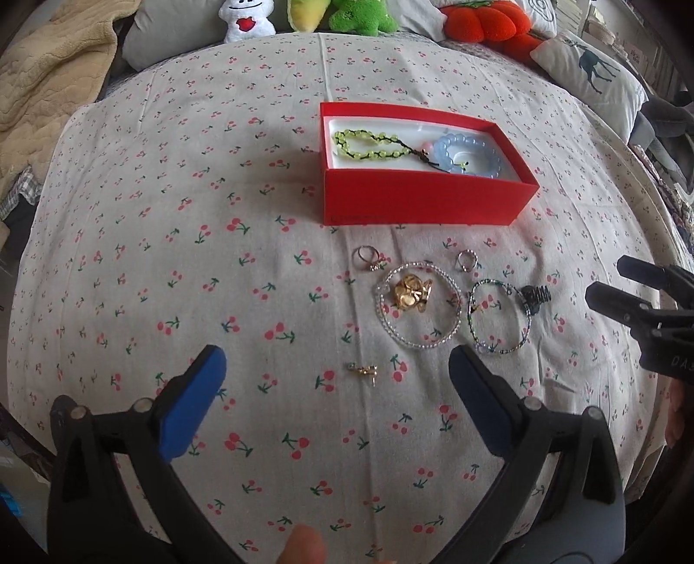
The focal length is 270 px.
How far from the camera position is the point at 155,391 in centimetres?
13.7

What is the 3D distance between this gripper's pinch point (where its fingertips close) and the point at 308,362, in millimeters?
35

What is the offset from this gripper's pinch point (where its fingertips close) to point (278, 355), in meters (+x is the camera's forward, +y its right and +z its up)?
(0.025, -0.035, -0.015)

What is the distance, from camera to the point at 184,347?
0.152 m

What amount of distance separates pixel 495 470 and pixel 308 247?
0.203 m

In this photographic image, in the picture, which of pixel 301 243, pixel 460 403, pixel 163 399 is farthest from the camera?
pixel 301 243

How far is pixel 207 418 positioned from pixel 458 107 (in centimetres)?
44.7

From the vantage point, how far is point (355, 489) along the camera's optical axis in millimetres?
114

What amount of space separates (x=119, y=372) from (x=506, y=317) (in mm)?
293

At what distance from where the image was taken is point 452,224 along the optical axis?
20.9cm

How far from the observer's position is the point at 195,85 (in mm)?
290

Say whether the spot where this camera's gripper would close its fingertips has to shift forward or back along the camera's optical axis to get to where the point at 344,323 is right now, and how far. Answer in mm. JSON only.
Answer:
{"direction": "forward", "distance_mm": 35}

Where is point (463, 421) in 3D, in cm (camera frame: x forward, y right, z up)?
(13.4, 8.0, -9.3)

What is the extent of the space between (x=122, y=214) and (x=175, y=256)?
0.105 m

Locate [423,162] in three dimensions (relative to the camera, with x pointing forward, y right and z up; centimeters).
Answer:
(19.3, 7.1, 8.9)

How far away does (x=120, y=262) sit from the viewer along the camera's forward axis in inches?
7.01

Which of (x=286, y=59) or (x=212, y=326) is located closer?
(x=212, y=326)

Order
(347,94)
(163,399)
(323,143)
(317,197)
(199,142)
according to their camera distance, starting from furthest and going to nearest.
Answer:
(347,94), (199,142), (317,197), (323,143), (163,399)

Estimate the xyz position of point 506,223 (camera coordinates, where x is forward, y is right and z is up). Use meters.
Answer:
(0.210, 0.161, 0.047)

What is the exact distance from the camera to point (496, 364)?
0.500 feet

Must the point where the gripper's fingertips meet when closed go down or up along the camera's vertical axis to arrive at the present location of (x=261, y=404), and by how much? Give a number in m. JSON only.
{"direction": "down", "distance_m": 0.043}

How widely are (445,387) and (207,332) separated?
0.514 ft

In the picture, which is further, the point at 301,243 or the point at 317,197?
the point at 317,197

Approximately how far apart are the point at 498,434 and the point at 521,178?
0.711 feet

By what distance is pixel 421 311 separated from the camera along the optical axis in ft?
0.570

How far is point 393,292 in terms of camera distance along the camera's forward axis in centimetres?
17.9
